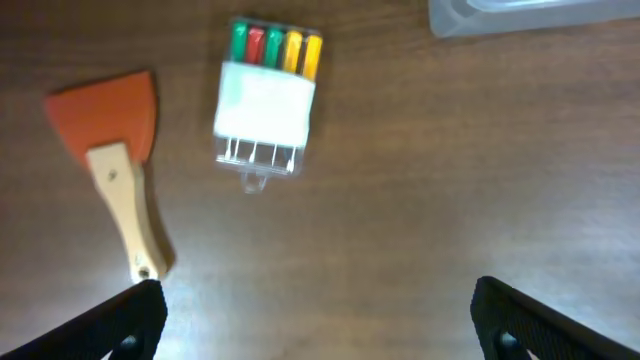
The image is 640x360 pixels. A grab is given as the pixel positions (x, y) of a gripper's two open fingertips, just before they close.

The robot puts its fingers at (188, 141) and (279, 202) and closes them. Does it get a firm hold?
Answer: No

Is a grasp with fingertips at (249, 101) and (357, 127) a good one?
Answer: No

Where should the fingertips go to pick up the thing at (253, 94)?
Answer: [[215, 92], [326, 109]]

